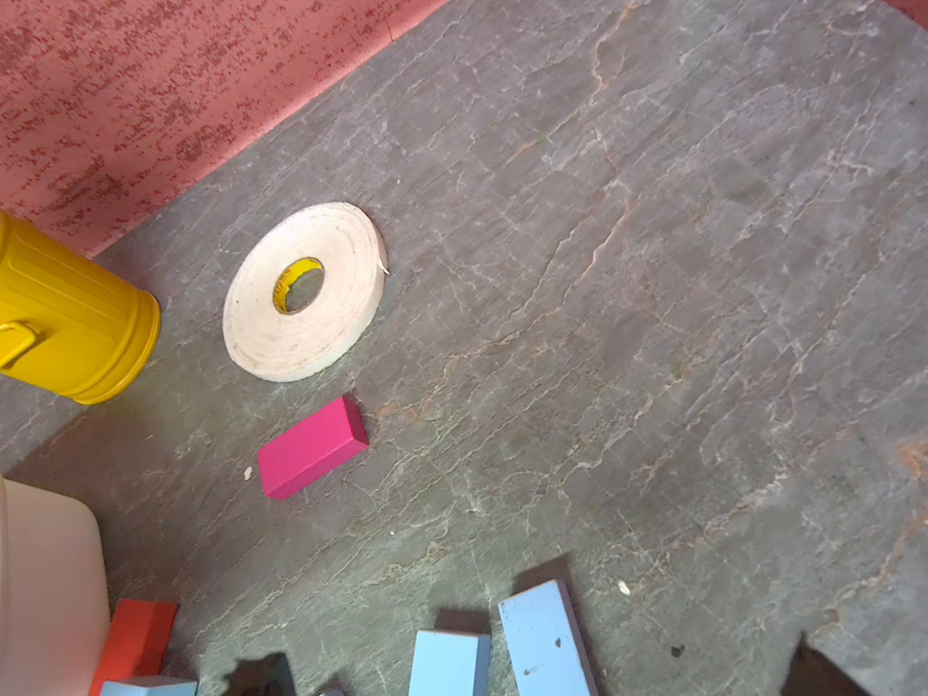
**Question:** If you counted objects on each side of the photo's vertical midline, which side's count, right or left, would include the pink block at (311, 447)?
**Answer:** left

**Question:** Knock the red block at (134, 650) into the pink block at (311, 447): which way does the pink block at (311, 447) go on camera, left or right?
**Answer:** right

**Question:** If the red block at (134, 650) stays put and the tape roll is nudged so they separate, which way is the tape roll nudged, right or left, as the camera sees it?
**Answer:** right

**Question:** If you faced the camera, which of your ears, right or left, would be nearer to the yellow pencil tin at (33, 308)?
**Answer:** right

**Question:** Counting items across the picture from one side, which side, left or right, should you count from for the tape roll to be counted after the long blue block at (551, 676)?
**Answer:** right

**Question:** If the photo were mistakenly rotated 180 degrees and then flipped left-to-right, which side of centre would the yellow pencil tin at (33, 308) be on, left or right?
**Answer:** left

